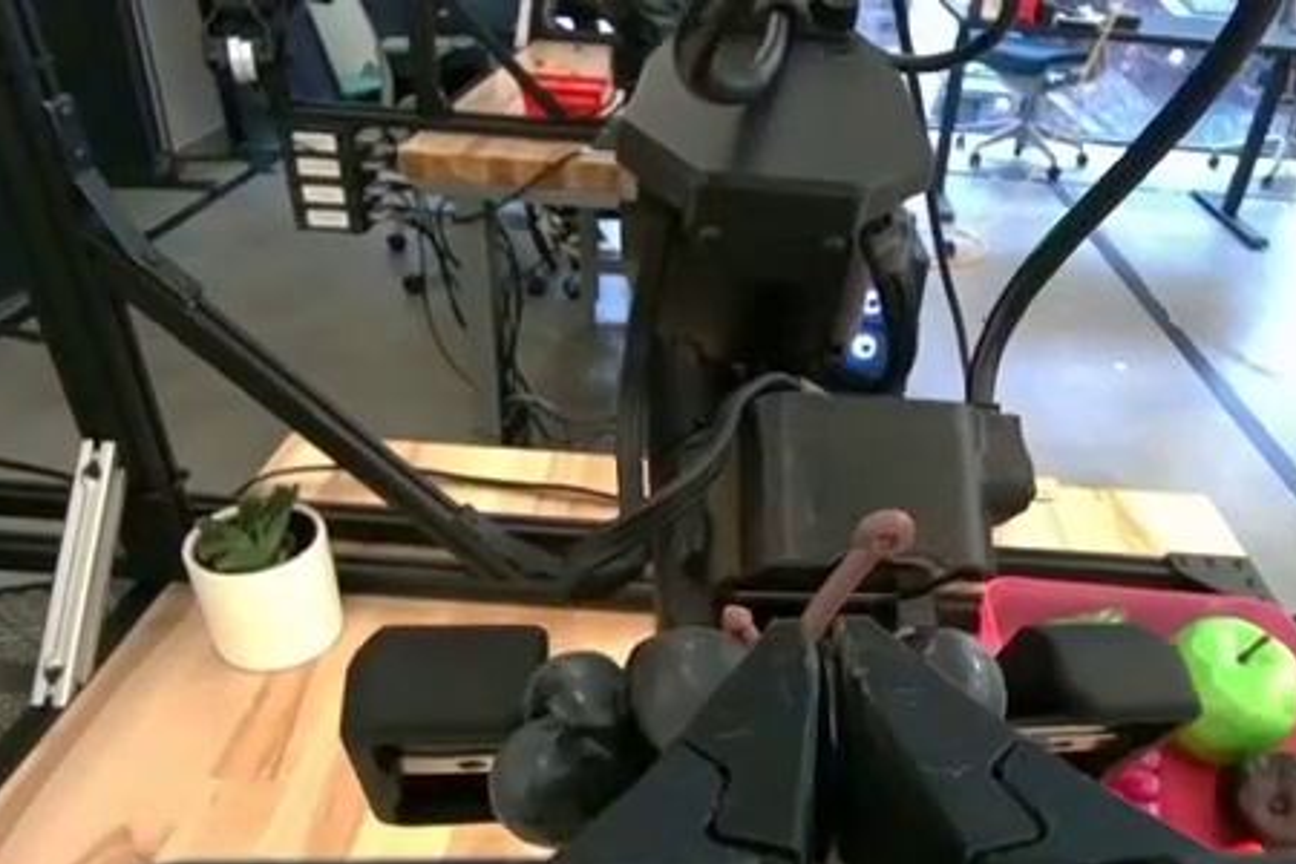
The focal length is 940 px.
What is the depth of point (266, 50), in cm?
136.7
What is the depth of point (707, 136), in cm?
18.4
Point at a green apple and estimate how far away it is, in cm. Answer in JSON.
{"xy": [1245, 666], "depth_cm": 51.5}
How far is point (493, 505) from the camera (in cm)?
69.1
